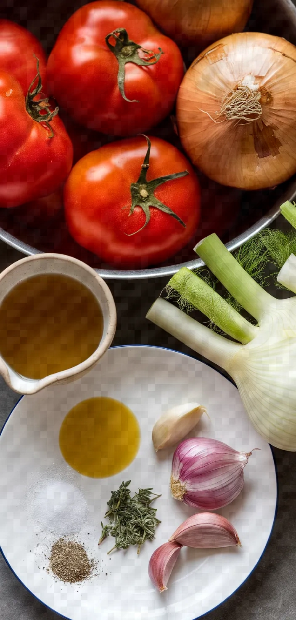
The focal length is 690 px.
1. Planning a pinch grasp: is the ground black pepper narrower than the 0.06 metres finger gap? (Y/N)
Y
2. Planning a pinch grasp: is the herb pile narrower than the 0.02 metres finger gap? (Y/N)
N
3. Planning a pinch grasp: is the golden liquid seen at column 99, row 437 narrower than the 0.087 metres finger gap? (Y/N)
Y
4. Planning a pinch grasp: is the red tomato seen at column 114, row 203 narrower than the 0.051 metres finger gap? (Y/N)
N
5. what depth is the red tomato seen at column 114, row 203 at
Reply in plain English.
Depth: 0.366 metres.
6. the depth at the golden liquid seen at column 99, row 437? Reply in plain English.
Maybe 0.420 metres.
